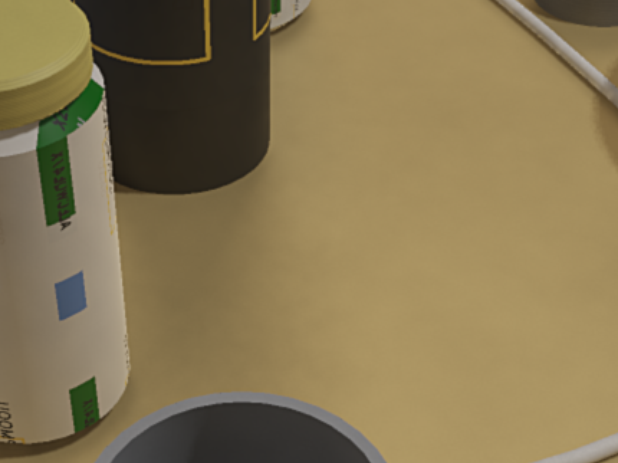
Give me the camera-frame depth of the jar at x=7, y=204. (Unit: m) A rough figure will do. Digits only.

0.35

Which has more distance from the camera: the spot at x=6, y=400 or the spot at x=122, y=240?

spot at x=122, y=240

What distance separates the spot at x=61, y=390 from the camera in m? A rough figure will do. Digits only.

0.39

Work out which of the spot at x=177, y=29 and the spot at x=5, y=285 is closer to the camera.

spot at x=5, y=285

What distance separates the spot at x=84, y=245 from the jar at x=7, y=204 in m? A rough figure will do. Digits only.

0.03

